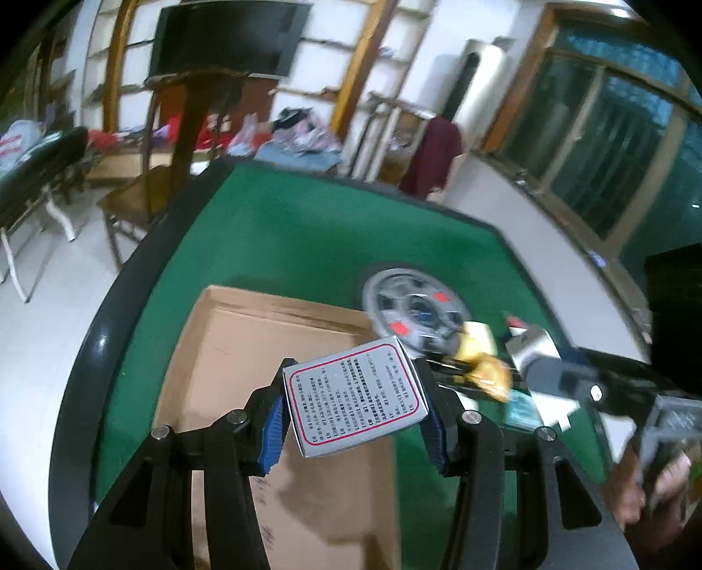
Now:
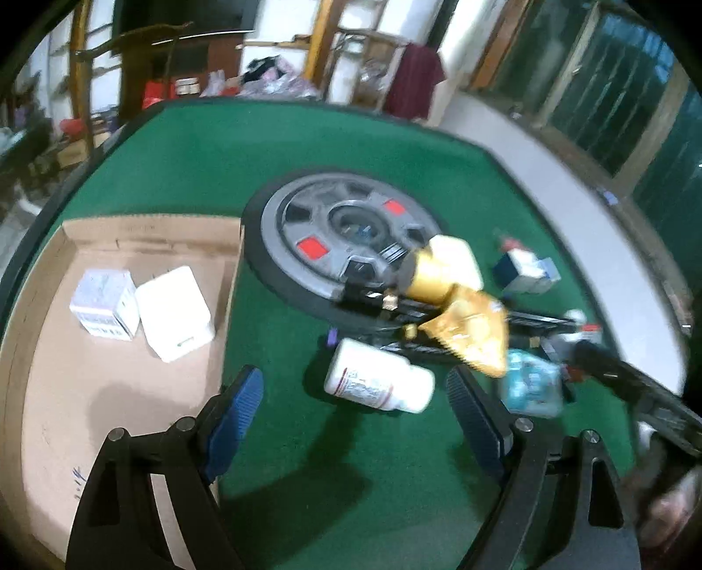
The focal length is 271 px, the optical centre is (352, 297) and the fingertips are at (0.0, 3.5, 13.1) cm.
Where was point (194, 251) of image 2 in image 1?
[330, 327]
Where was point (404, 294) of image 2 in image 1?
[454, 358]
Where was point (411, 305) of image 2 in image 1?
[457, 364]
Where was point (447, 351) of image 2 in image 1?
[475, 389]
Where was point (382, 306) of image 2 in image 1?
[442, 364]
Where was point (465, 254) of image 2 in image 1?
[486, 333]
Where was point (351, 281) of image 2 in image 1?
[425, 351]
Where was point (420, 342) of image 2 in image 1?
[462, 384]
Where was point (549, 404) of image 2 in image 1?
[533, 420]
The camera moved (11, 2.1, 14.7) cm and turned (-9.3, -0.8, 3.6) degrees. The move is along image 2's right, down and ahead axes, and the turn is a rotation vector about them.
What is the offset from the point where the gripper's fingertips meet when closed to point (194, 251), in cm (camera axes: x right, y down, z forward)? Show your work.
Same point in image 1: (330, 327)
Lens distortion: too large to triangulate
Estimated depth ≈ 19.6 cm
Right of the camera ≈ -13.2 cm
Down from the camera ≈ -3.9 cm
From the fingertips = (right, down, depth) - fingertips = (-13.2, -3.9, 19.6) - (0.0, 3.5, 13.1) = (-13.2, -7.4, 6.5) cm
Would closing now pinch that exact spot? no
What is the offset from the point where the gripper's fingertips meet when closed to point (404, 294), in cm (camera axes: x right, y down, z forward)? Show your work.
Same point in image 1: (454, 358)
Lens distortion: too large to triangulate
Estimated depth ≈ 20.9 cm
Right of the camera = (x - centre x) * depth / focal length = (404 - 352) * 20.9 / 271 = 4.0 cm
Down from the camera = (y - centre y) * depth / focal length = (294 - 297) * 20.9 / 271 = -0.2 cm
From the fingertips = (right, down, depth) - fingertips = (4.0, -0.2, 20.9) - (0.0, 3.5, 13.1) = (4.0, -3.7, 7.8) cm
Would closing now pinch that exact spot? no
